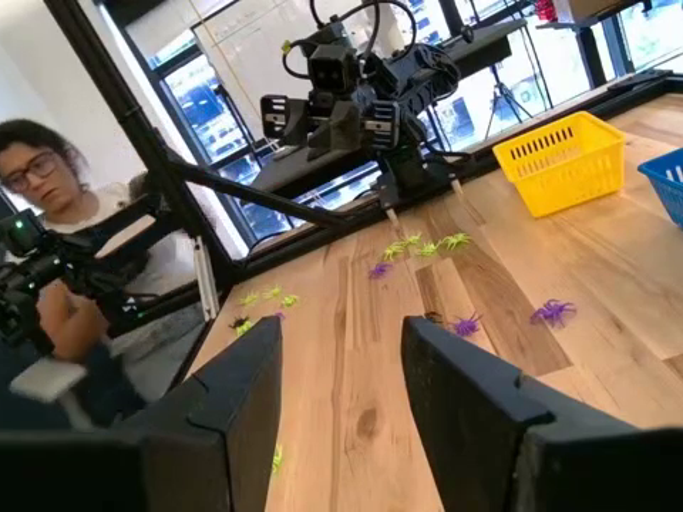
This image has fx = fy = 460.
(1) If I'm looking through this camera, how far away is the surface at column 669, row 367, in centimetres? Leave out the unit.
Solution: 29.5
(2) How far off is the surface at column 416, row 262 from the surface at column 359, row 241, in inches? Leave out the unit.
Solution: 6.6
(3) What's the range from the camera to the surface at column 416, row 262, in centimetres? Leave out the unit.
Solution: 57.2
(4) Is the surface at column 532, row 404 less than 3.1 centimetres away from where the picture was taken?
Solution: No.
